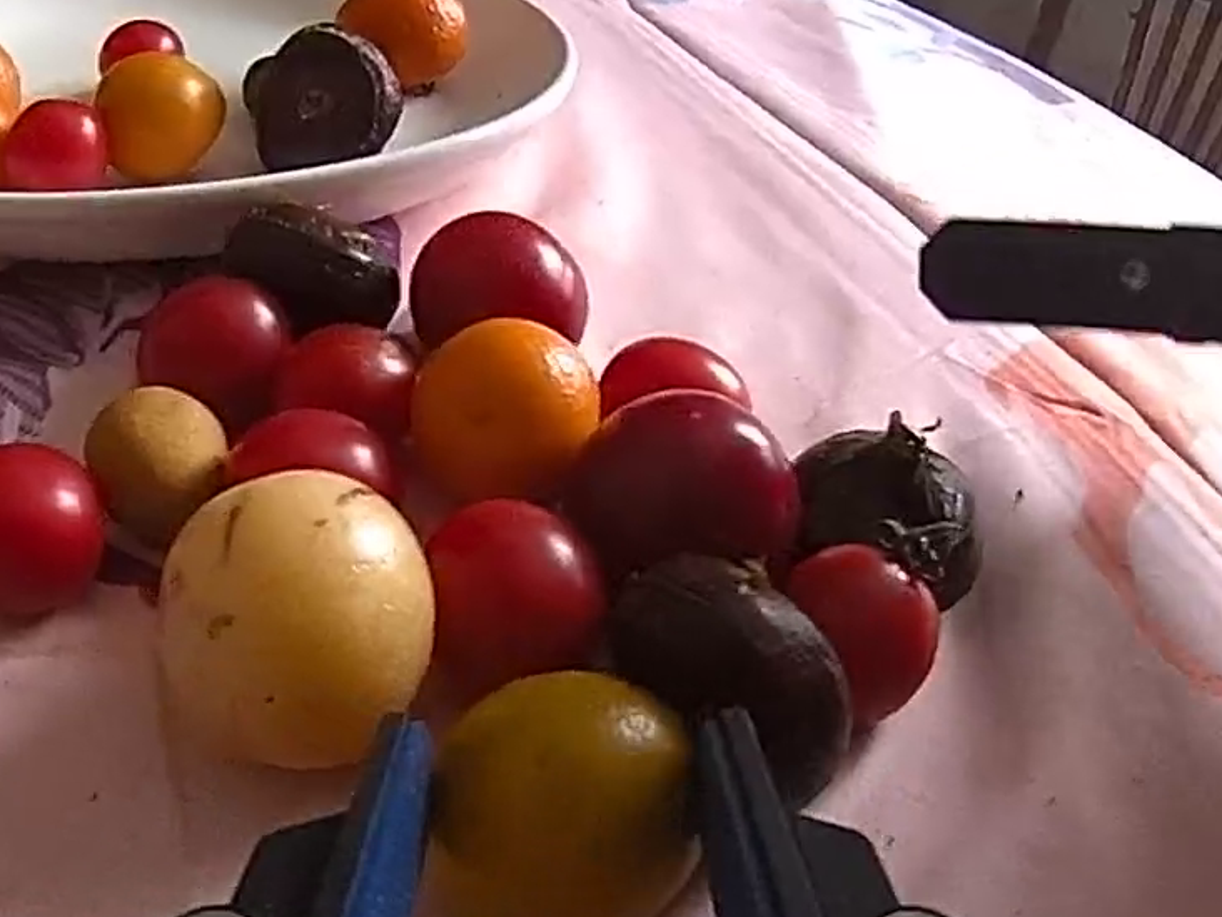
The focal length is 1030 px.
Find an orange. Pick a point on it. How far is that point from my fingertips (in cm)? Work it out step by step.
Where the fingertips would meet: pixel (558, 760), depth ≈ 13.1 cm
Orange: pixel (504, 413), depth ≈ 18.1 cm
Ahead = object depth - fingertip depth = 18.1 - 13.1 = 5.0 cm
Right of the fingertips ≈ -0.9 cm
Down from the fingertips ≈ -4.9 cm
Total distance = √(ahead² + right² + down²) = √(5.0² + (-0.9)² + (-4.9)²) = 7.1 cm
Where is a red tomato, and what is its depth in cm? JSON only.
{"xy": [12, 533], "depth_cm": 15.0}
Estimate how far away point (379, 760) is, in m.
0.106
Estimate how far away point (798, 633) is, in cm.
13.3
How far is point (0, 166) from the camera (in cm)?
23.2
